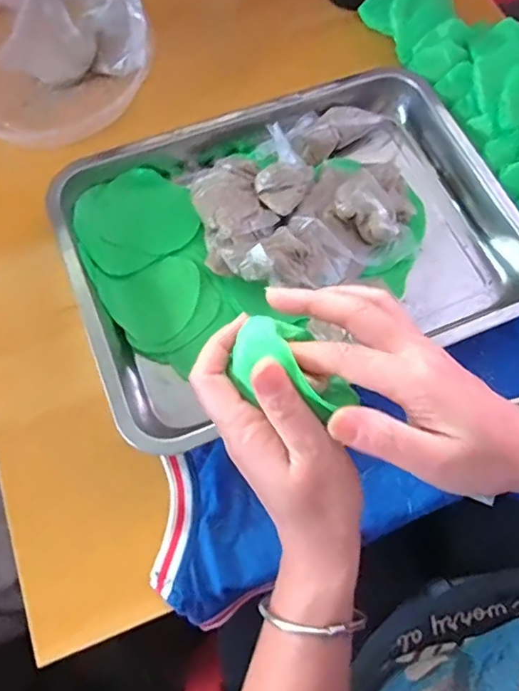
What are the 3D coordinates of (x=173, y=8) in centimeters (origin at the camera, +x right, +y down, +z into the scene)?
(-9.0, -35.1, 56.5)

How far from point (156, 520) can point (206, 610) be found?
8.0 cm

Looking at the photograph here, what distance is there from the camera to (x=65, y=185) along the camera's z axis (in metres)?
0.457

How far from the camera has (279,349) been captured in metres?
0.265

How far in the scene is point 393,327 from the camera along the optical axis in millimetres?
280

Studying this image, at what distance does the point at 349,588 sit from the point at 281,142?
356 millimetres

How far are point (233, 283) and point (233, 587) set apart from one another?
0.739ft

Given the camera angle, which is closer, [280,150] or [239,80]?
[280,150]

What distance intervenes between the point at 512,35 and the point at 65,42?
0.423 m

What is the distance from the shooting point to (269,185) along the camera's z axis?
45.6 centimetres

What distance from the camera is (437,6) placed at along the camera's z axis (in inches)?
22.02

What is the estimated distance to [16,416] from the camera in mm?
436

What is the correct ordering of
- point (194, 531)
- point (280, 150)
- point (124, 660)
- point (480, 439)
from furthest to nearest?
point (124, 660) → point (280, 150) → point (194, 531) → point (480, 439)

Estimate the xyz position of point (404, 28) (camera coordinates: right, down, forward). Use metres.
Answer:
(0.145, -0.317, 0.539)

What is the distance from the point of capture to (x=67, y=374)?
45.5cm

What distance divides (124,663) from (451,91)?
0.700m

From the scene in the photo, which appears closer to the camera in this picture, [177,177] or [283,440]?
[283,440]

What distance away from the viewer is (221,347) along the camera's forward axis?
283 mm

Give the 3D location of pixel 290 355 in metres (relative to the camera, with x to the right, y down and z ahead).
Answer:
(0.015, 0.005, 0.265)

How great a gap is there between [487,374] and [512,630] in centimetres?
23.6

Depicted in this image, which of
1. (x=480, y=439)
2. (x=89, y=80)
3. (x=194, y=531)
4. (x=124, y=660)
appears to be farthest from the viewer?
(x=124, y=660)

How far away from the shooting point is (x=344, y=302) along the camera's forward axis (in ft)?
0.921

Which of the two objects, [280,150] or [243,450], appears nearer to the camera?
[243,450]
